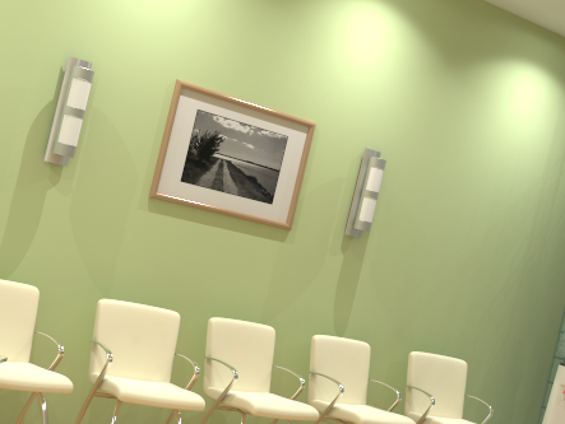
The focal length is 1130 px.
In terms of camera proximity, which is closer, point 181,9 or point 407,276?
point 181,9

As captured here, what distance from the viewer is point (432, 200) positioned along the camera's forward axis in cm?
776

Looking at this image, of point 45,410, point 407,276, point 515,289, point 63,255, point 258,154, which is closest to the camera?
point 45,410

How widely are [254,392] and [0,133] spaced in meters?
2.12

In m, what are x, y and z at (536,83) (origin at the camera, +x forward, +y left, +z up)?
(8.17, -1.85, 0.94)

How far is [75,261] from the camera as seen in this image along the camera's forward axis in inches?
252

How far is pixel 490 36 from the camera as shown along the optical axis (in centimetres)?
787

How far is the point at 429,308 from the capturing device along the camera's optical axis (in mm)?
7853

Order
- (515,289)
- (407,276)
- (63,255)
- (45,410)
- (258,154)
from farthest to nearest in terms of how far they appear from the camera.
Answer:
(515,289), (407,276), (258,154), (63,255), (45,410)

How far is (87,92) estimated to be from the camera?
620 cm

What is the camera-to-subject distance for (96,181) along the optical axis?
21.1ft

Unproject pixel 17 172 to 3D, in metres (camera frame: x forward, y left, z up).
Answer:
(6.18, 1.40, 0.21)

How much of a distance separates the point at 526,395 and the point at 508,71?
97.1 inches

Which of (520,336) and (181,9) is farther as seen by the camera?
(520,336)

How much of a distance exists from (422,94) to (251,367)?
2.20 metres

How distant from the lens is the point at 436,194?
7.77m

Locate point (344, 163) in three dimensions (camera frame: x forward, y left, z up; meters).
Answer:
(7.33, -0.41, 0.31)

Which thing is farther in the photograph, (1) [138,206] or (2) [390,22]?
(2) [390,22]

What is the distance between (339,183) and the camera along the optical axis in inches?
288

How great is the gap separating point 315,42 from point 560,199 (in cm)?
251

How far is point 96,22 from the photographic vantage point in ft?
20.8

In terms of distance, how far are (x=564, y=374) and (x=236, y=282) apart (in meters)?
2.35

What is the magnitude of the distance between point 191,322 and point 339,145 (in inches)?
58.6
